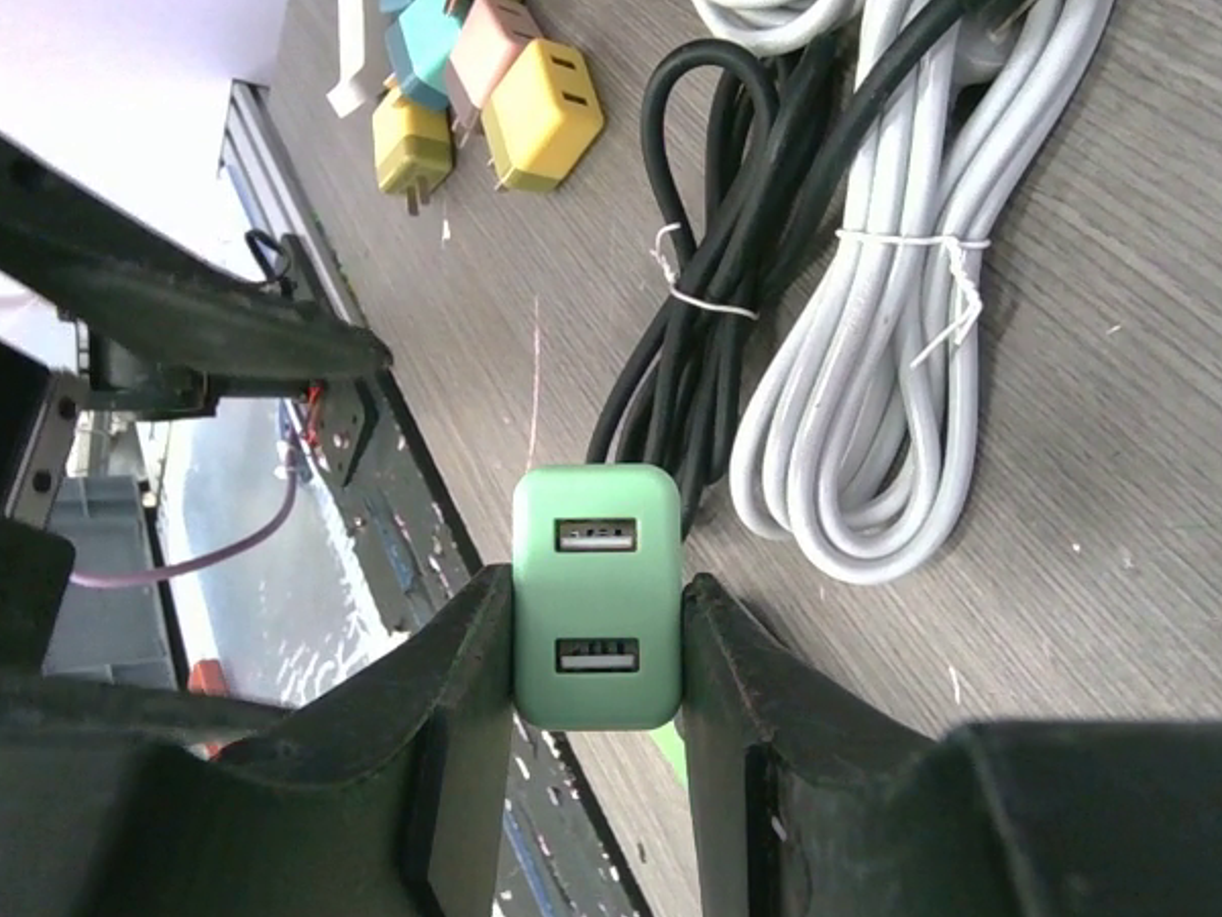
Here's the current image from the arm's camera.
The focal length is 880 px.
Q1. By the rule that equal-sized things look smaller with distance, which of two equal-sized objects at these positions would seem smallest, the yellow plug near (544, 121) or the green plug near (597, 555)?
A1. the yellow plug

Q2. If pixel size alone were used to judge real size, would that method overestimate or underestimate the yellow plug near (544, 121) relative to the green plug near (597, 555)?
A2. underestimate

